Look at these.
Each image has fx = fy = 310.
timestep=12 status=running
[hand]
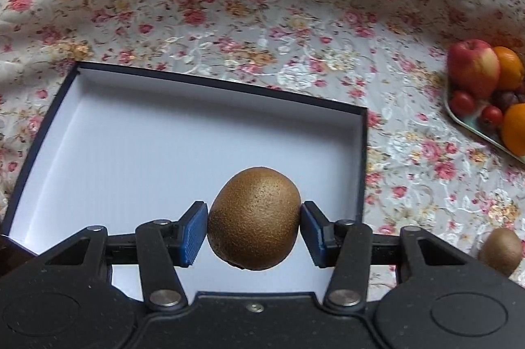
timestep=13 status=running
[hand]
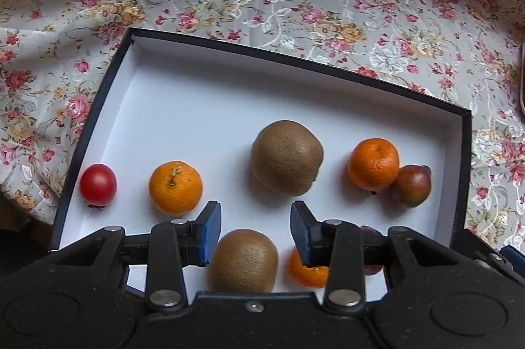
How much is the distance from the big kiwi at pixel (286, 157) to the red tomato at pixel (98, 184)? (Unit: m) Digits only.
0.152

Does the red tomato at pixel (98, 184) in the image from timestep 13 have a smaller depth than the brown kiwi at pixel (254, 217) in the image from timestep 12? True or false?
False

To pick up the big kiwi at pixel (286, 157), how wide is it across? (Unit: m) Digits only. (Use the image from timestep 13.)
0.052

